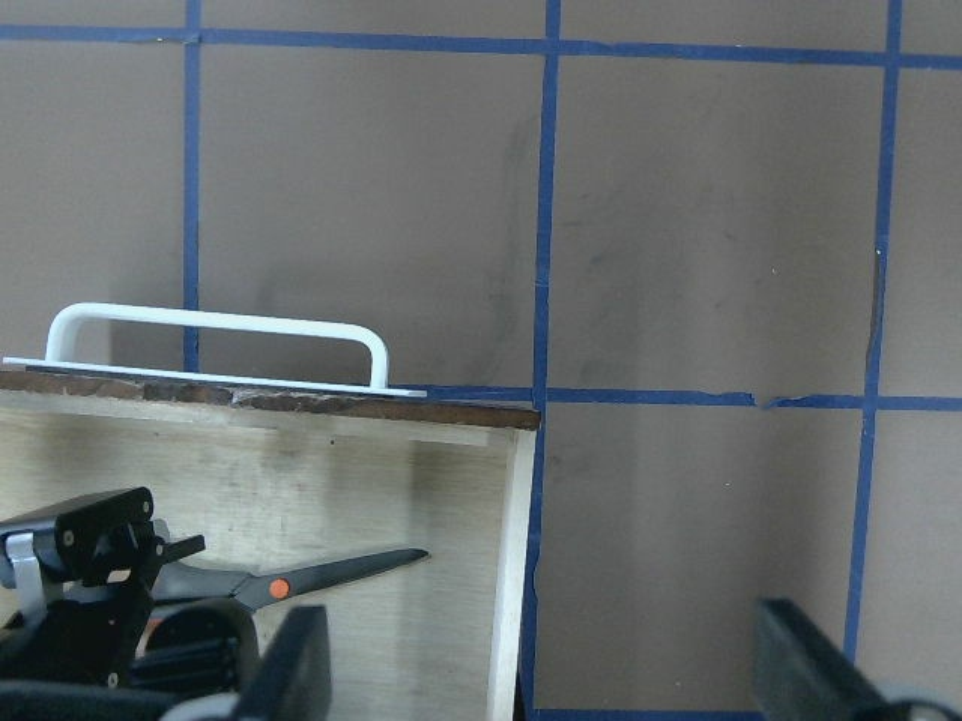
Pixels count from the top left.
Question: Move the jaws to point at the white bar handle: how far each way? I need it in mm.
Answer: 222 millimeters left and 52 millimeters up should do it.

Question: would 370 millimeters of forward travel leave the gripper short of the white bar handle
(Y/N)
Answer: N

